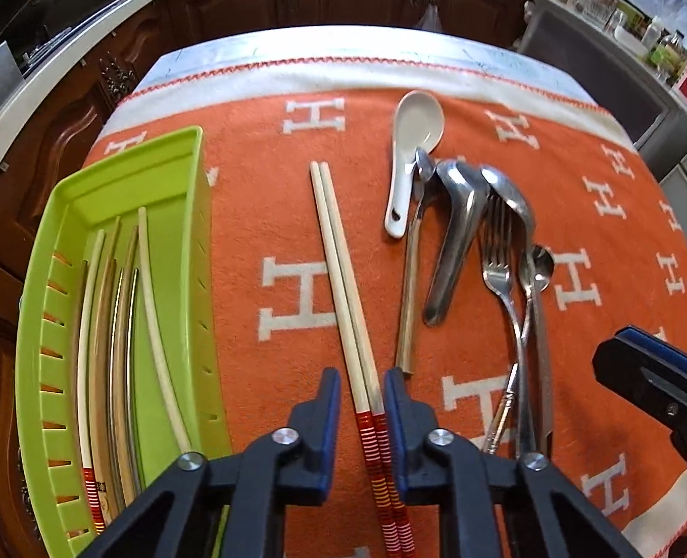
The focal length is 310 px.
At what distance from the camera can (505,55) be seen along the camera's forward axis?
334mm

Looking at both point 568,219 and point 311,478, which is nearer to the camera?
point 311,478

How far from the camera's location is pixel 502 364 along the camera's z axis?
144mm

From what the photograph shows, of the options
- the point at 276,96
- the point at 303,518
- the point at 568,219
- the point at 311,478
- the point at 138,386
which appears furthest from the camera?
the point at 276,96

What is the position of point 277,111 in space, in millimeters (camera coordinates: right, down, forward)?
(-54, -134, 220)

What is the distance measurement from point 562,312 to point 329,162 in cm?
17.9

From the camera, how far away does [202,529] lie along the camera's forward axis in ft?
0.161

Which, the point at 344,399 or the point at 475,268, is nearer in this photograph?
the point at 344,399

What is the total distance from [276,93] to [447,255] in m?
0.202

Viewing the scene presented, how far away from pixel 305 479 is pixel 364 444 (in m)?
0.067

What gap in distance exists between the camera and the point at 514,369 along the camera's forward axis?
0.139m

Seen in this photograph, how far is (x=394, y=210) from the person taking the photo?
0.174 m

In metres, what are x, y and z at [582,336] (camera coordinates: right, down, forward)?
(0.150, 0.034, 0.151)

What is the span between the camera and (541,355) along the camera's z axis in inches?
5.51

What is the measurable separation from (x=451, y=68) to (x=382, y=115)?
5.68 inches

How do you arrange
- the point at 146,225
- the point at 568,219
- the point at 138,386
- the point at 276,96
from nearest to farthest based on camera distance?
the point at 138,386, the point at 146,225, the point at 568,219, the point at 276,96

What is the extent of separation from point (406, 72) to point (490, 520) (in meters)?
0.335

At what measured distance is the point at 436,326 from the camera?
0.152 m

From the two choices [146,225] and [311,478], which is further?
[146,225]

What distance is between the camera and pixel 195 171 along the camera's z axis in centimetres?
13.2

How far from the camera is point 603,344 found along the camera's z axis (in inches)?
3.21

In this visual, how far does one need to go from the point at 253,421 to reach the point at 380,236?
118 millimetres

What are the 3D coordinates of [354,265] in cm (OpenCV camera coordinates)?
(0.6, -0.7, 16.5)
